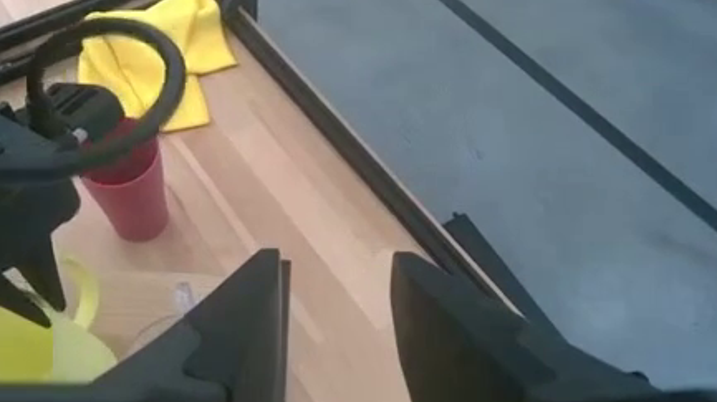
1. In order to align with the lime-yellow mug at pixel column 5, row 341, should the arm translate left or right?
Confirmed: left.
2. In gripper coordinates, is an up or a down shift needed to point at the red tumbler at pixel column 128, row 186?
Go down.
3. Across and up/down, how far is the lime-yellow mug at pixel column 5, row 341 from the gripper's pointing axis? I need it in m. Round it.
Move 0.17 metres left and 0.13 metres down.
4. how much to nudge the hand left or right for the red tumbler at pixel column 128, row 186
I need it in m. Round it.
Maybe 0.15 metres left.
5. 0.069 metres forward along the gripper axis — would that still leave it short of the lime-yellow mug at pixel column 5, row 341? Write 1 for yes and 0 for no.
1
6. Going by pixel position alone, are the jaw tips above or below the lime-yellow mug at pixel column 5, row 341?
In the photo, the jaw tips are above the lime-yellow mug at pixel column 5, row 341.
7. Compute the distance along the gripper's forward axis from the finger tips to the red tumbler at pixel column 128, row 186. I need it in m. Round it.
Something like 0.34 metres.
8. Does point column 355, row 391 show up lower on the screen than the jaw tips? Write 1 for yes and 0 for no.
1.
